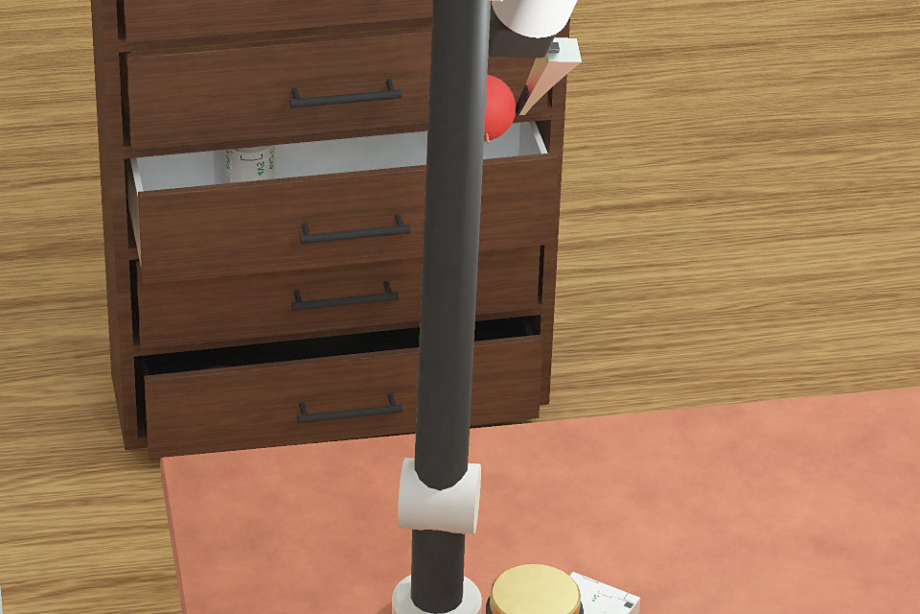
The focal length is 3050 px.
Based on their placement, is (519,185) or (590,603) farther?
(519,185)

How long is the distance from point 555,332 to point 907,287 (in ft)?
1.735

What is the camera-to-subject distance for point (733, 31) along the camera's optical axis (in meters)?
4.981

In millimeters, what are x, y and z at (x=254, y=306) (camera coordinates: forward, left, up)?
(3971, 268, 1)

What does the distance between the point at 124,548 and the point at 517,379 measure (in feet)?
1.885

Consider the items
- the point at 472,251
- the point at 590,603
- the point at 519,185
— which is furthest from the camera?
the point at 519,185

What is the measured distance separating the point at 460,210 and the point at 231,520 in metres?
0.509

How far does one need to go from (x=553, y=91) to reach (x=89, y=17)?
4.327 feet

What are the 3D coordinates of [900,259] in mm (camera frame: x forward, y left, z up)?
(4481, -647, 70)

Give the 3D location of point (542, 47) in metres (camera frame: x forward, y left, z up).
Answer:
(2.780, -0.076, 0.236)

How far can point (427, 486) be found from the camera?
269.9 centimetres

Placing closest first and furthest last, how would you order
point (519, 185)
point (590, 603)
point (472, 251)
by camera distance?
point (472, 251)
point (590, 603)
point (519, 185)

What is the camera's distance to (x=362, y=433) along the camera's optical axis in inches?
160.78

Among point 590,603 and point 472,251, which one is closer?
point 472,251

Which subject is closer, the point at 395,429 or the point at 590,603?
the point at 590,603

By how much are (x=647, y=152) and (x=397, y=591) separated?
198.2 cm

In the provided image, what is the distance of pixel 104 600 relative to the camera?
3848 millimetres

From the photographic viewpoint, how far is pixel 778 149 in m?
4.707

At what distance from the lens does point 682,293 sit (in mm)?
4401

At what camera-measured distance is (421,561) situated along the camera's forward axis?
2751 millimetres

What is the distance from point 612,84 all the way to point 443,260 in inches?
89.93

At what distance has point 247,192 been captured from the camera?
3776 millimetres

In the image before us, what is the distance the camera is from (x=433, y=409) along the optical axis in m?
2.662
